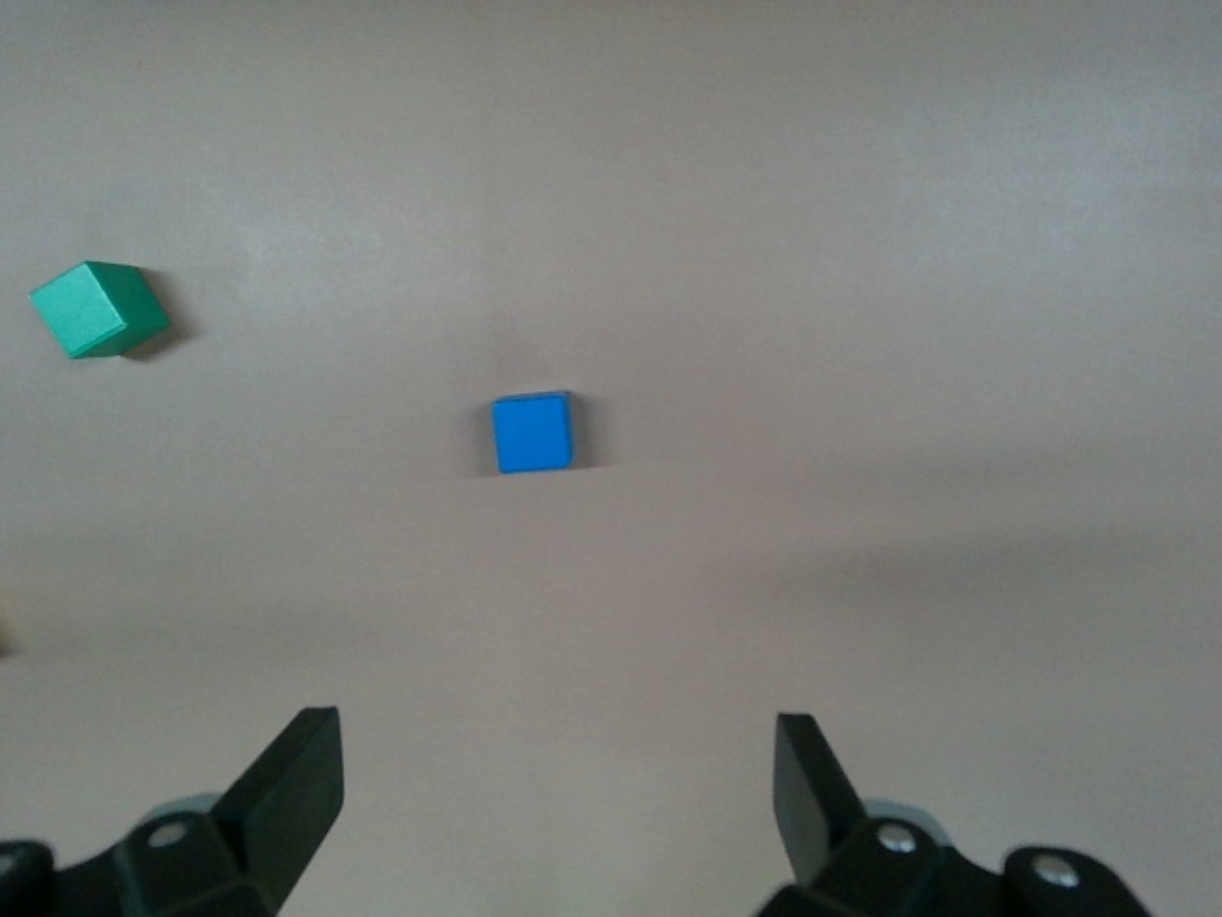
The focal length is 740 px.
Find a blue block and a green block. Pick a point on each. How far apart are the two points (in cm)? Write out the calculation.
Blue block: at (531, 428), depth ≈ 49.8 cm
Green block: at (100, 306), depth ≈ 48.2 cm
Gap in the image plane ≈ 29.4 cm
Depth gap = 49.8 − 48.2 = 1.6 cm
Straight-line distance = √(gap in the image plane² + depth gap²) = √(29.4² + 1.6²) = 29.4 cm
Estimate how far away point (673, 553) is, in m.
0.567
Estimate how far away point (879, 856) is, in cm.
10.1
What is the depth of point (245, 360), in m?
0.543
